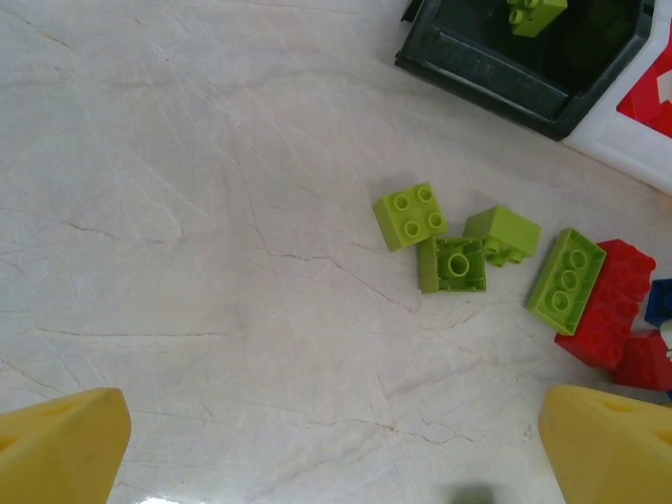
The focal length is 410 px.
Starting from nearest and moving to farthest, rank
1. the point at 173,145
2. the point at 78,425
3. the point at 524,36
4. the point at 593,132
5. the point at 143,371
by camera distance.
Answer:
the point at 78,425 < the point at 143,371 < the point at 173,145 < the point at 593,132 < the point at 524,36

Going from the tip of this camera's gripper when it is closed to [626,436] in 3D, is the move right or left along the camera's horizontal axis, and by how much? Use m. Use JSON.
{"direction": "right", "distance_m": 0.048}

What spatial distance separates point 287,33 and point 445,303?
0.640ft

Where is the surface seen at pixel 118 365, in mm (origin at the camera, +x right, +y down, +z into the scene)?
(-106, 56, 204)

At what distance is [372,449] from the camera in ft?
0.746

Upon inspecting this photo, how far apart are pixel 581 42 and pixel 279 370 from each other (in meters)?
0.278

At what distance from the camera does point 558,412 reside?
0.284ft

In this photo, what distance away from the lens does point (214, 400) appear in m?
0.212

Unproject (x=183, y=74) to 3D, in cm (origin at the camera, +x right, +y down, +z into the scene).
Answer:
(-8.5, -10.3, 23.6)

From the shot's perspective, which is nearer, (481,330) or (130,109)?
(130,109)

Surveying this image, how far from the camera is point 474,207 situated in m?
0.268

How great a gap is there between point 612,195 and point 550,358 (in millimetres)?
132

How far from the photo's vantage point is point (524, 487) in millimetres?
245

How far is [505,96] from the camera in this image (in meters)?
0.248

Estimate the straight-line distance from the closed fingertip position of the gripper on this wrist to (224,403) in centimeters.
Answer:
13.9

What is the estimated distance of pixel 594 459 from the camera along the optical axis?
75 mm

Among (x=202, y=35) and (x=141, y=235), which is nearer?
(x=141, y=235)

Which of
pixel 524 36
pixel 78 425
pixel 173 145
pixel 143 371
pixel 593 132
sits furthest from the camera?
pixel 524 36

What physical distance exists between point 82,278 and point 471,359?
0.730ft

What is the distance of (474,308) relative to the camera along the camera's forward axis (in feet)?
0.843

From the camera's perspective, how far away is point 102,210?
0.214m

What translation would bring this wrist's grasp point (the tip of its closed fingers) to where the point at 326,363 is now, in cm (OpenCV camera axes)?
(-0.3, 2.6, 13.6)

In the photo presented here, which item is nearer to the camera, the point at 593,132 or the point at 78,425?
the point at 78,425

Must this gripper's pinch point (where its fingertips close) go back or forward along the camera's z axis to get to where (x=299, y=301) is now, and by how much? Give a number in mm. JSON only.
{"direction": "forward", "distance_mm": 138}

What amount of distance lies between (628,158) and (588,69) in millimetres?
63

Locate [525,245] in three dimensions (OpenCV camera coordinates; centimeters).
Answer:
(11.3, -0.5, 23.7)

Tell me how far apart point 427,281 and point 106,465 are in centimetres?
18.6
